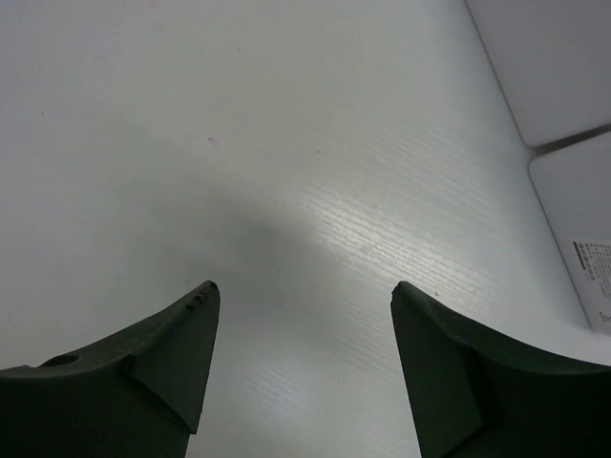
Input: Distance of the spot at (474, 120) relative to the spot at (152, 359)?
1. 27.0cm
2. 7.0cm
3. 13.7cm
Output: 1
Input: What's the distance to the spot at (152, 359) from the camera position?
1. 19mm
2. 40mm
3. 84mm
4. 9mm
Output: 3
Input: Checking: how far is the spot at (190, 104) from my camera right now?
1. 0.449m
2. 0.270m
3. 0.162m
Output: 2
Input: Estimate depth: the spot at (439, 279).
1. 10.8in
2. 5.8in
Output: 1
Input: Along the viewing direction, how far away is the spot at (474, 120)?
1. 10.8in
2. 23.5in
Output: 1
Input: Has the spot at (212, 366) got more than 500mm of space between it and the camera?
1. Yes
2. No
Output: 2
